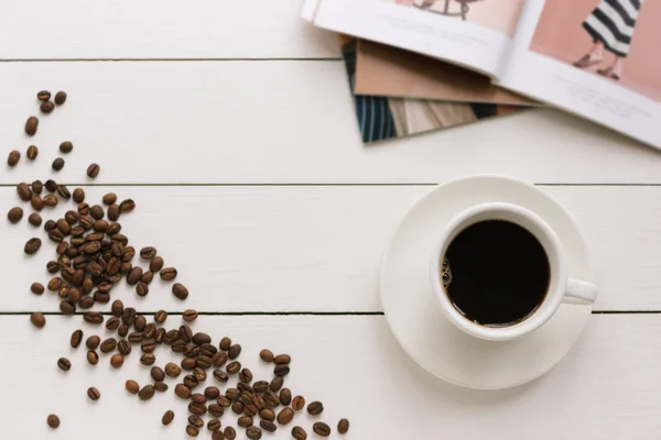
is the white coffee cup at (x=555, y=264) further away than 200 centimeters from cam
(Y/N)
N

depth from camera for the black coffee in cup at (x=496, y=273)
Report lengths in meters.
0.810 meters from the camera.

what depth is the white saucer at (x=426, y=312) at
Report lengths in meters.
0.833 meters, roughly.

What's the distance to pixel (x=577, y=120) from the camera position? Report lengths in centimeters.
Around 87.5 centimeters.

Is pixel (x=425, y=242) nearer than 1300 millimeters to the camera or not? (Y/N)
Y

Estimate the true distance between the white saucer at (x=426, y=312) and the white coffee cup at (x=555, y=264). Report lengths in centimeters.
Straight line: 10.0 centimeters.

